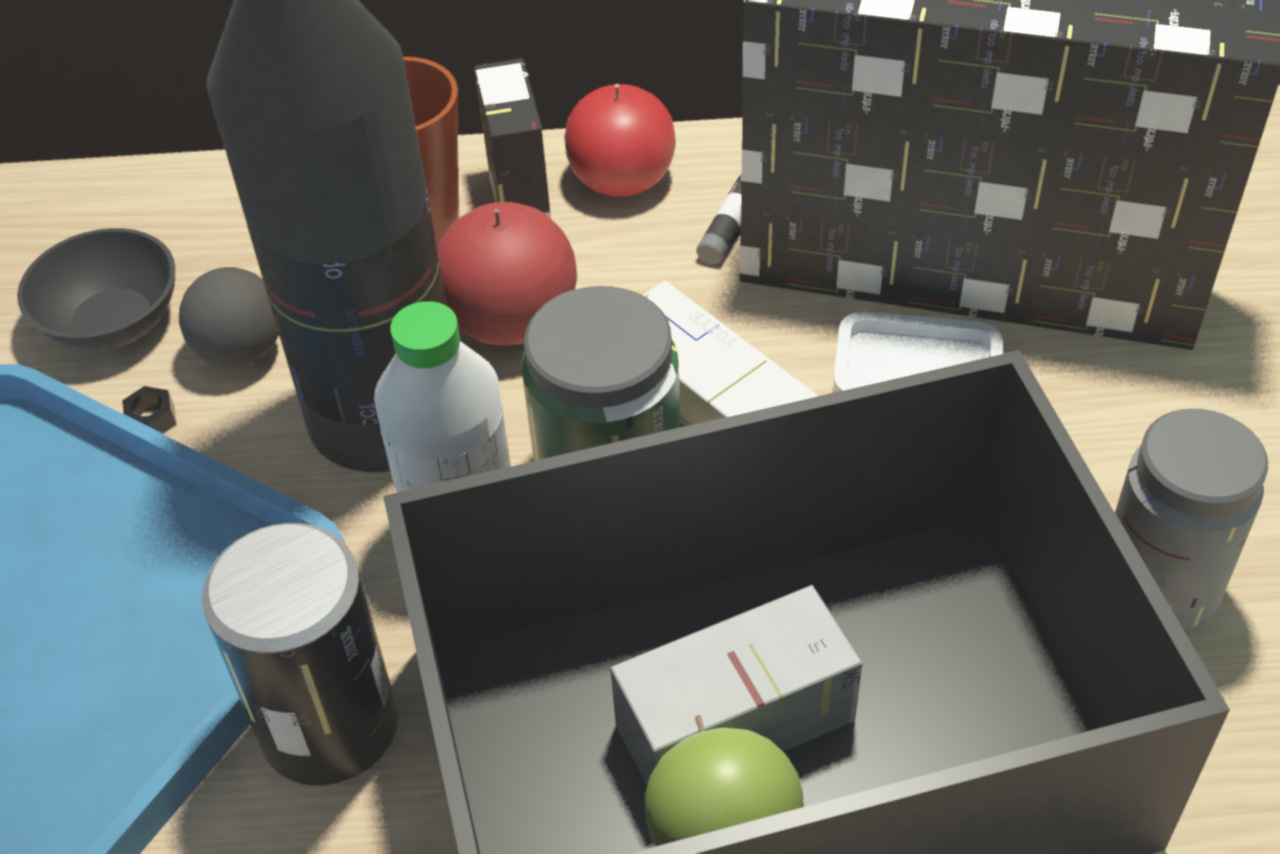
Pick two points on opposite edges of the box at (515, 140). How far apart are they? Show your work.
Actual span ≈ 3.3 cm
Edges: (485, 145), (542, 137)
Span in the image = √((542 - 485)² + (145 - 137)²) = 58 px
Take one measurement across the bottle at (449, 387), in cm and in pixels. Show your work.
Actual span ≈ 5.8 cm
Edges: (375, 405), (496, 377)
Span in the image = √((496 - 375)² + (405 - 377)²) = 124 px
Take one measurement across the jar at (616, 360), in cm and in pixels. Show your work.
Actual span ≈ 7.7 cm
Edges: (523, 382), (675, 347)
Span in the image = √((675 - 523)² + (382 - 347)²) = 156 px
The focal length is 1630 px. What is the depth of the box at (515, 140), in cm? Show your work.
Distance from the camera = focal length · actual span / span in the image = 1630 · 3.3 / 58 = 92.7 cm
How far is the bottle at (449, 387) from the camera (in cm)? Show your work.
Distance from the camera = focal length · actual span / span in the image = 1630 · 5.8 / 124 = 76.2 cm
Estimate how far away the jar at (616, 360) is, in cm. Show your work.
Distance from the camera = focal length · actual span / span in the image = 1630 · 7.7 / 156 = 80.5 cm
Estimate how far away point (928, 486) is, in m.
0.81
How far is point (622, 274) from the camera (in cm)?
97.4
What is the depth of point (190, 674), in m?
0.80
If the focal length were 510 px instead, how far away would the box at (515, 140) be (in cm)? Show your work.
Distance from the camera = focal length · actual span / span in the image = 510 · 3.3 / 58 = 29.0 cm
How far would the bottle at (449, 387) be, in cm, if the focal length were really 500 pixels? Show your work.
Distance from the camera = focal length · actual span / span in the image = 500 · 5.8 / 124 = 23.4 cm
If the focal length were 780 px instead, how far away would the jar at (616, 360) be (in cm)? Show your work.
Distance from the camera = focal length · actual span / span in the image = 780 · 7.7 / 156 = 38.5 cm
